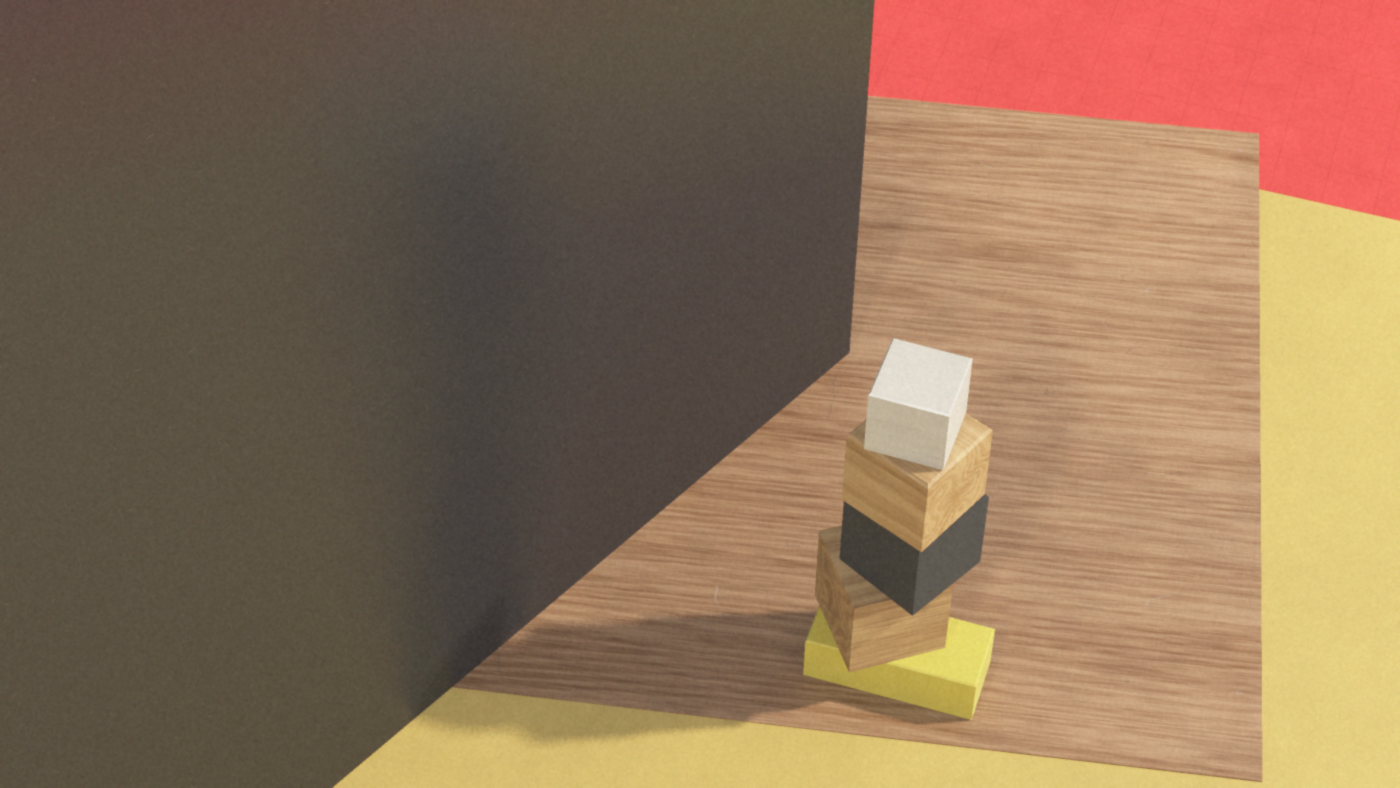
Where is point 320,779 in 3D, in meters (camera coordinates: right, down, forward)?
(-0.123, 0.125, 0.873)

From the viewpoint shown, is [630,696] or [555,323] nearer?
[555,323]

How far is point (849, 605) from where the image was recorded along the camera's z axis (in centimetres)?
87.1

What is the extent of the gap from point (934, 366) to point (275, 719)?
230 millimetres

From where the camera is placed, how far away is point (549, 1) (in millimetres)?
749

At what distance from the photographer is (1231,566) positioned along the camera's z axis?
948 mm

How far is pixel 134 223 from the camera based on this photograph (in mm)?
662

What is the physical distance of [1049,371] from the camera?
1.011 metres

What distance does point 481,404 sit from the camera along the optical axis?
831 mm

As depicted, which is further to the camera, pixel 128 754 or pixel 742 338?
pixel 742 338

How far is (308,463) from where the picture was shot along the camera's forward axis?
0.774 m

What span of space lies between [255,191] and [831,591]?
279mm

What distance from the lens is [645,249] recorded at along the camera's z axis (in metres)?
0.860

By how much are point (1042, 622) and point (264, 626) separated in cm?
28.0

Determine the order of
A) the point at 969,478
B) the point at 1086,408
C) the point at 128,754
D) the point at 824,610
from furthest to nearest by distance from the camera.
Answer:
the point at 1086,408 → the point at 824,610 → the point at 969,478 → the point at 128,754

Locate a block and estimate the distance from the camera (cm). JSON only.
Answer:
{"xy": [915, 486], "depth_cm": 82.0}

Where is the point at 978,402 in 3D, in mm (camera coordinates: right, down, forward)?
(103, 3, 1000)

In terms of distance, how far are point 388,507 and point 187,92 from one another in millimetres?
201
